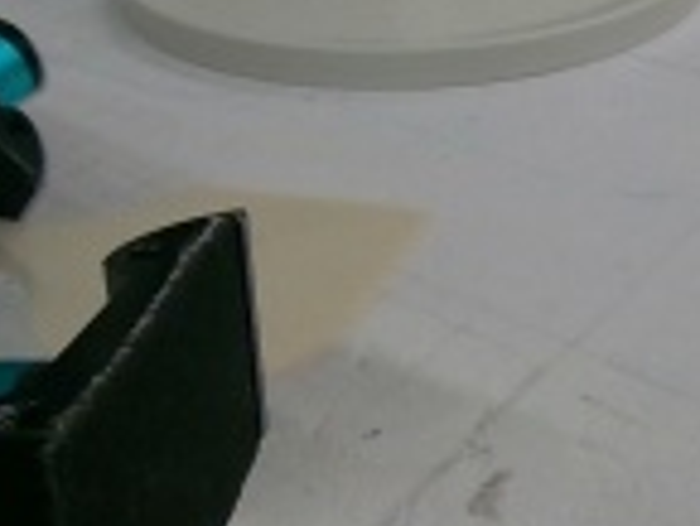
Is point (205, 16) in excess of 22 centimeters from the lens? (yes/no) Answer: yes
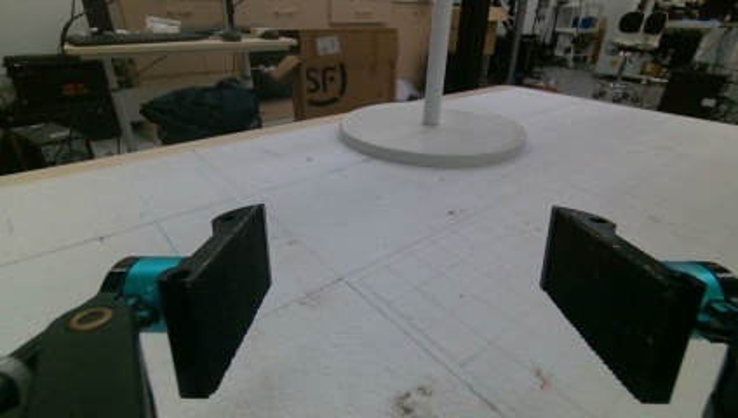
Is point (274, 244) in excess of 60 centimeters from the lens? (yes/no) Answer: no
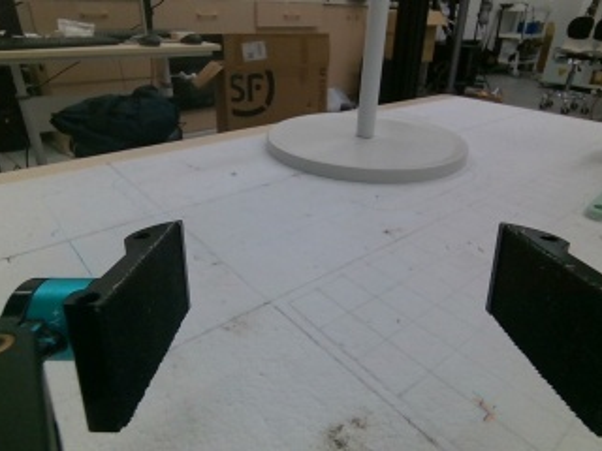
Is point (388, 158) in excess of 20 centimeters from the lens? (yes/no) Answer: yes
